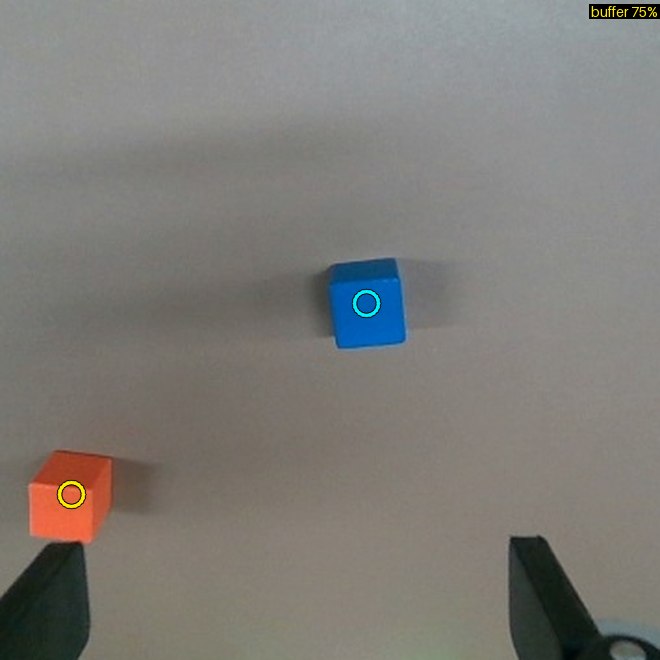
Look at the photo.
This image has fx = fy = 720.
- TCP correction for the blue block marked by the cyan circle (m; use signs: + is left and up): (-0.028, 0.011)
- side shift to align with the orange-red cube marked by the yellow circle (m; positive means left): 0.197
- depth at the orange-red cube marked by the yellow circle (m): 0.550
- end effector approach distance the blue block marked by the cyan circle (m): 0.335
